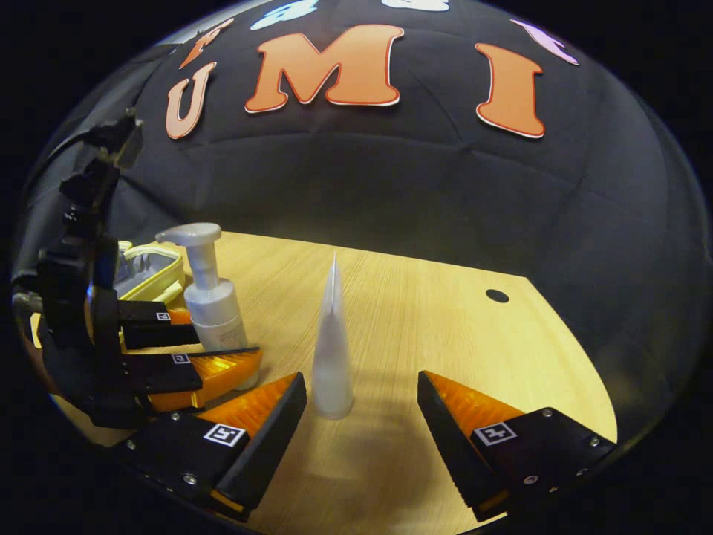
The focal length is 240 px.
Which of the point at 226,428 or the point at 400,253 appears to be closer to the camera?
the point at 226,428

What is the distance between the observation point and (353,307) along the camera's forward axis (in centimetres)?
36.9

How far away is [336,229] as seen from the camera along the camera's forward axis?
0.56 m

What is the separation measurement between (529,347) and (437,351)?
0.16 metres

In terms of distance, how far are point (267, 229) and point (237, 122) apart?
0.34 m

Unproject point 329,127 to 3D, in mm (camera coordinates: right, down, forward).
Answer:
(-56, -324, 408)

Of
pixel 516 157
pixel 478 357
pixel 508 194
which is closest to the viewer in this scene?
pixel 478 357

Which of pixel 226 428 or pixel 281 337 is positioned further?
pixel 281 337

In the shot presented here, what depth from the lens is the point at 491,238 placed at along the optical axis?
0.47 metres

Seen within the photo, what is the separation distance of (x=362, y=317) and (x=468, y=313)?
0.18 m

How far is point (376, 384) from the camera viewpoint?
0.760ft

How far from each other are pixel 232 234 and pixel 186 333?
21.32 inches

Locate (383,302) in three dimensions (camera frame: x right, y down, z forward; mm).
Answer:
(45, 64, 388)

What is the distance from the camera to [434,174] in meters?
0.42

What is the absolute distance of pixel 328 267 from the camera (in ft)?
1.61

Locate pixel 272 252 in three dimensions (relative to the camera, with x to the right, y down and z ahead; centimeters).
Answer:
(-19.8, -4.2, 54.3)

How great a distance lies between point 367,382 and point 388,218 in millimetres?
386

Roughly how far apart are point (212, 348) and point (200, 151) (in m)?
0.64

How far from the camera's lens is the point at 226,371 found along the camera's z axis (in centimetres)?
14.3

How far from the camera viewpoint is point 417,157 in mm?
410

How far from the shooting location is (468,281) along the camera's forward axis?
469 millimetres

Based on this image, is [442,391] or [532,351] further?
[532,351]

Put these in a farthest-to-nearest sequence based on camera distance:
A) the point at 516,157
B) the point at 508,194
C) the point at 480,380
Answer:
the point at 508,194 > the point at 516,157 > the point at 480,380
